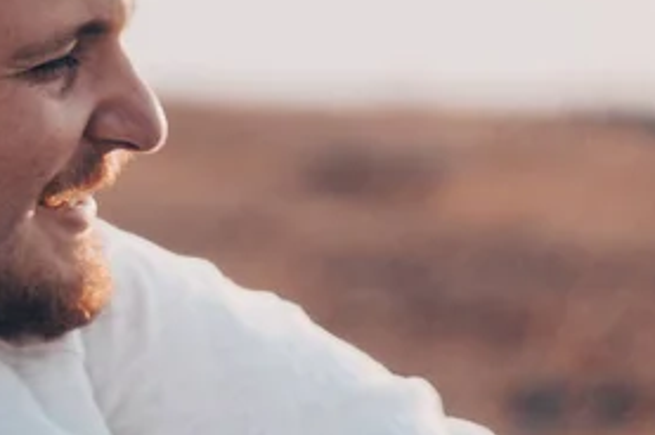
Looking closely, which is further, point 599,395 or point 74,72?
point 599,395

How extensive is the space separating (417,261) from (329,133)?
6165 mm

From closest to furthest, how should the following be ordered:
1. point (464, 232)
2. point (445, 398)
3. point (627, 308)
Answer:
point (445, 398)
point (627, 308)
point (464, 232)

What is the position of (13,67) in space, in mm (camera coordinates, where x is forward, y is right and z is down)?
(2293, -349, -167)

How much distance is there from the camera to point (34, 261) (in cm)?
240

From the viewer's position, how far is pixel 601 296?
34.4 ft

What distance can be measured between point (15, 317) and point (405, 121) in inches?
625

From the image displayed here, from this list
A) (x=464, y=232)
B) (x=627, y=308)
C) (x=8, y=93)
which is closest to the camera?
(x=8, y=93)

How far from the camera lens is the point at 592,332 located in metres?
9.44

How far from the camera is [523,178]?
1576cm

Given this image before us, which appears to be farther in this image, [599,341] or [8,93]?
[599,341]

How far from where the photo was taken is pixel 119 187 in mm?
14517

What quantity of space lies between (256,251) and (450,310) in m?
2.03

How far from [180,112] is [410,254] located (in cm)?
732

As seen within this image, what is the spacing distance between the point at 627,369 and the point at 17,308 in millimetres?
6563

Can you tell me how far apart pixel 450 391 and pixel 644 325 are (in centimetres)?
180

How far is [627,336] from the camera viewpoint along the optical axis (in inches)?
371

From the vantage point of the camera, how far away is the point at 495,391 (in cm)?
829

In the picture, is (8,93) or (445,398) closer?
(8,93)

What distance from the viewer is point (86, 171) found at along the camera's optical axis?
2429 millimetres

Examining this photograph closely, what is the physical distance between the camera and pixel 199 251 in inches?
473

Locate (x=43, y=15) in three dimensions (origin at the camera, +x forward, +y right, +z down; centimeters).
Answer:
(227, -31, -22)

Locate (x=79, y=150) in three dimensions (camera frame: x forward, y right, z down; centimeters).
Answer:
(240, -29, -8)
